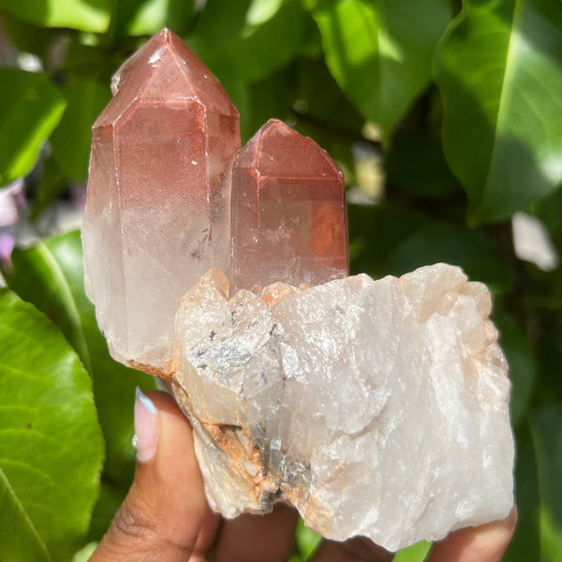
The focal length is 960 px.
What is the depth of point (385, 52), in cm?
21.4
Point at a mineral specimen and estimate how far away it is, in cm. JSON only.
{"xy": [285, 348], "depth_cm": 18.6}
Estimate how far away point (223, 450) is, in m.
0.192
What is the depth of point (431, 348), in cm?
19.8
